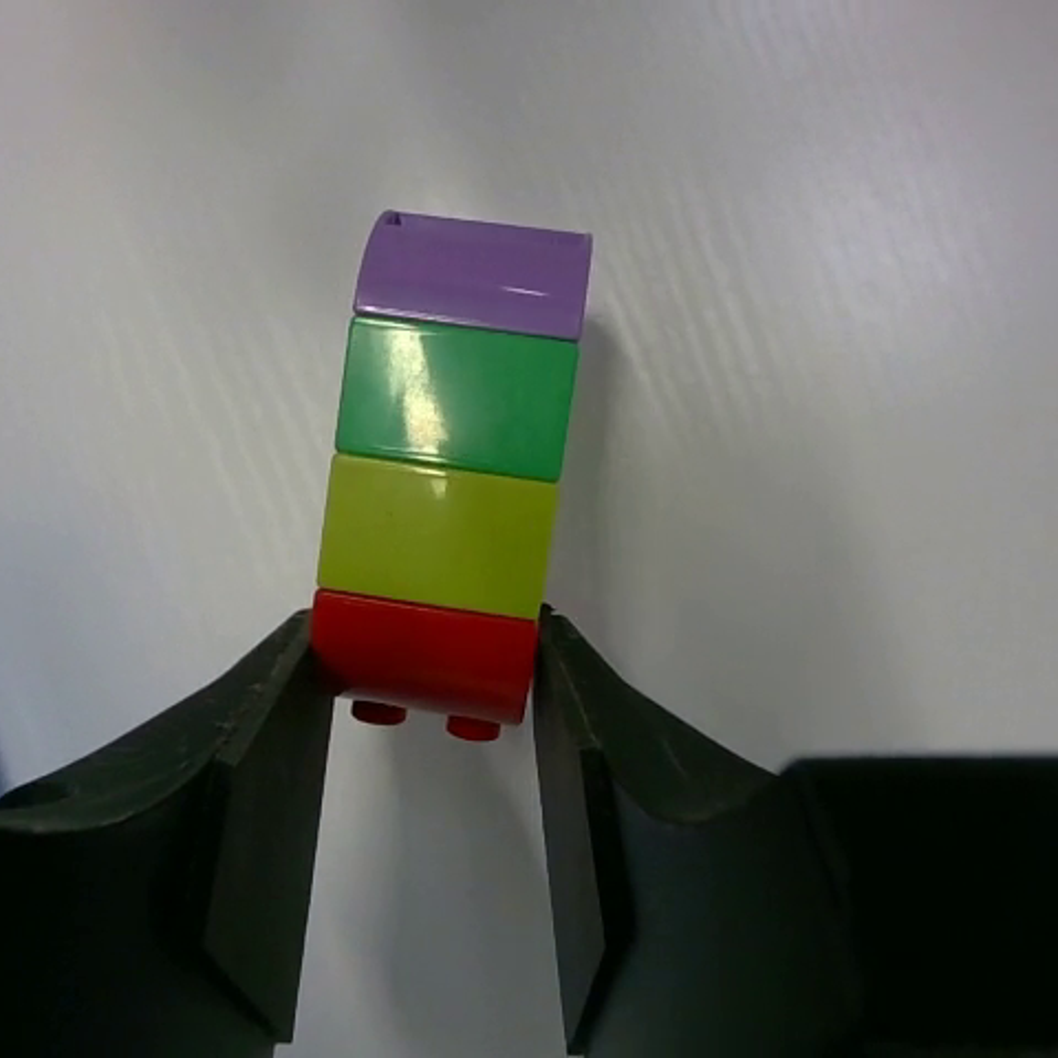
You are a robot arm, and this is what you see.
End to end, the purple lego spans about 32 millimetres.
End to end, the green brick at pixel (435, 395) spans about 32 millimetres.
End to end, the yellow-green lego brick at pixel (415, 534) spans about 32 millimetres.
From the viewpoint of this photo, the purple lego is 122 millimetres away.
